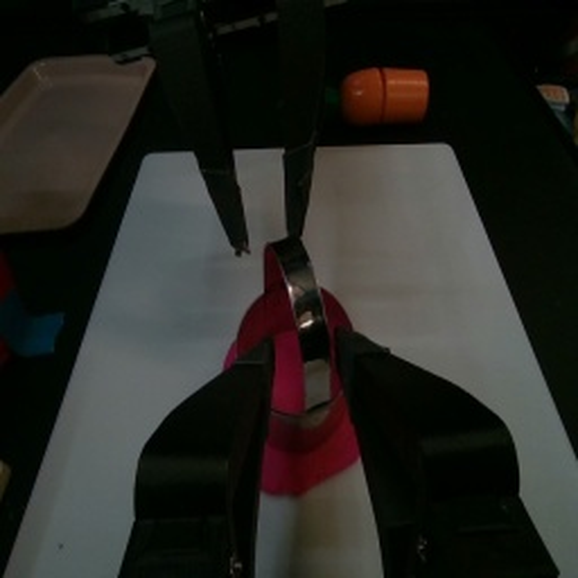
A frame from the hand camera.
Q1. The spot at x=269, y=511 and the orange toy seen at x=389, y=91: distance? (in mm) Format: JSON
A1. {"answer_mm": 254}

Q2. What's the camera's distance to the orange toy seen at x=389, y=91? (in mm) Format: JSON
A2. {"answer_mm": 289}

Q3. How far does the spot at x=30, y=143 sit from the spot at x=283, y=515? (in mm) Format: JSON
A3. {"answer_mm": 341}

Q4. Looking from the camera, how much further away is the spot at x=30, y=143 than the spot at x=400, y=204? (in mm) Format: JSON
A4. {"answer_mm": 55}

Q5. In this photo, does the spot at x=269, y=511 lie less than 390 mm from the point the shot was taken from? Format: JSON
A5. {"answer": true}

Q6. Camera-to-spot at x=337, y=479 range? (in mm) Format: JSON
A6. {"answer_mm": 170}

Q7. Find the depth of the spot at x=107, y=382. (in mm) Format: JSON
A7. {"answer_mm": 200}

